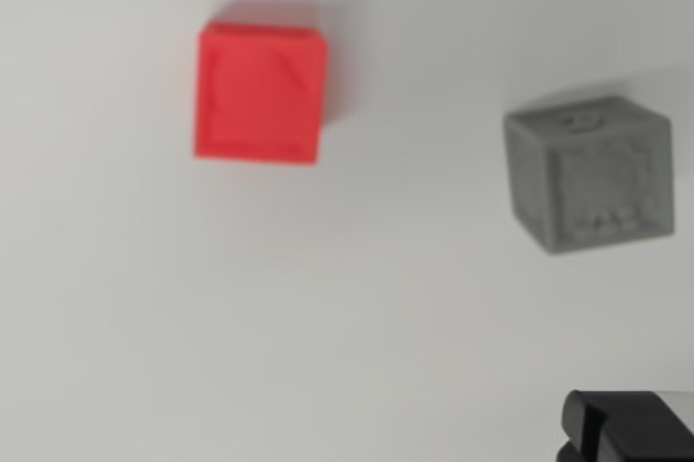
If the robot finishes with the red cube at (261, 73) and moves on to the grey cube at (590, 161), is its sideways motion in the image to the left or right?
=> right
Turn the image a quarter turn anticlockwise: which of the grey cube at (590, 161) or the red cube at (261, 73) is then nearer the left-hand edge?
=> the red cube
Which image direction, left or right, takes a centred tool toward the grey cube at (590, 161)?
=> right
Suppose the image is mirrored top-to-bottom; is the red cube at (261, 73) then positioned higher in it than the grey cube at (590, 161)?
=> no
